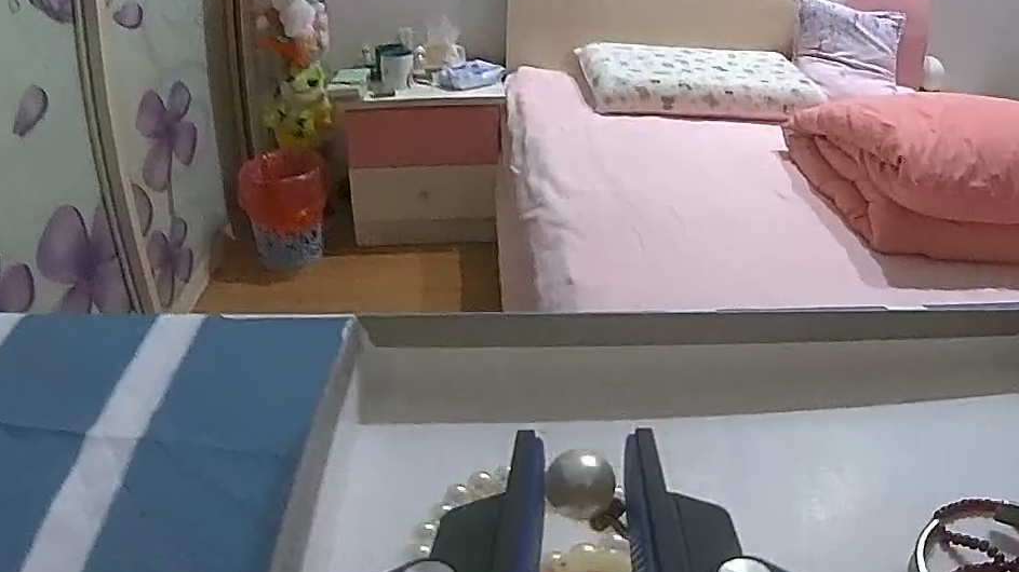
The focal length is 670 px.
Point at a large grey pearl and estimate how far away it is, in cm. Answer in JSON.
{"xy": [577, 479], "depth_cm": 11.6}
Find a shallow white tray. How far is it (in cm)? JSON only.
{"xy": [830, 425], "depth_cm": 25.6}
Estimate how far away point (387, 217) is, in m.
1.867
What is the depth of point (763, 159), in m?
1.465
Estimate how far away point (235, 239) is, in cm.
189.6
